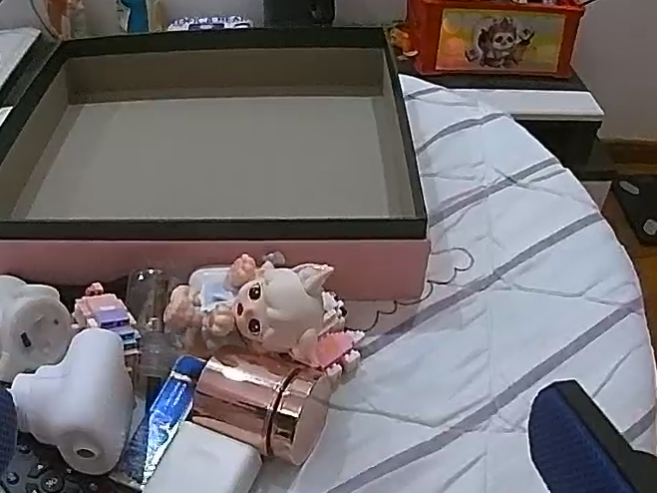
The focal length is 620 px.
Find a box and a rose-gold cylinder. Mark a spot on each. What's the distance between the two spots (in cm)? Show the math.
Box: pixel (177, 152), depth ≈ 45.0 cm
Rose-gold cylinder: pixel (260, 399), depth ≈ 25.8 cm
Difference across the image ≈ 14.0 cm
Depth difference = 45.0 − 25.8 = 19.2 cm
Total distance = √(difference across the image² + depth difference²) = √(14.0² + 19.2²) = 23.8 cm
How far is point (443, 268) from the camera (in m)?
0.355
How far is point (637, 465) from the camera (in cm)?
7.4
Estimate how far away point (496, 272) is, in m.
0.349
